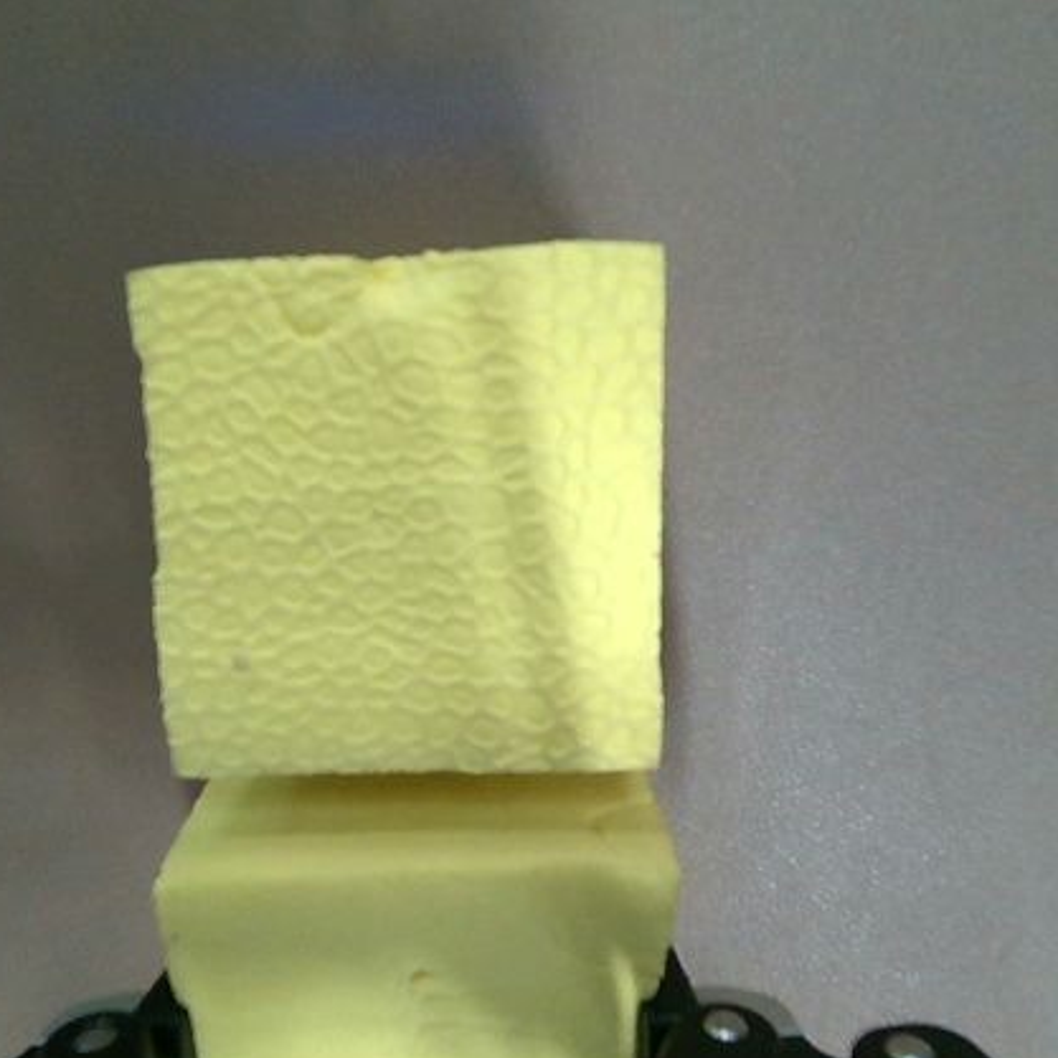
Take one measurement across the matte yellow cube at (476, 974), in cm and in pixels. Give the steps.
Physical span ~ 5.7 cm
Endpoints: (171, 974), (658, 974)
Span in pixels = 658 - 171 = 487 px
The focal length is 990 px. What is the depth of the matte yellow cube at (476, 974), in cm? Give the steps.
Depth = focal length * physical span / span in pixels = 990 * 5.7 / 487 = 11.6 cm
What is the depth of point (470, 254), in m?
0.110
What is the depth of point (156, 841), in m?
0.185
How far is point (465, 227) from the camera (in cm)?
16.4
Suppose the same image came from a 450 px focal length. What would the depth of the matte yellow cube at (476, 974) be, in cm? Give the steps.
Depth = focal length * physical span / span in pixels = 450 * 5.7 / 487 = 5.3 cm
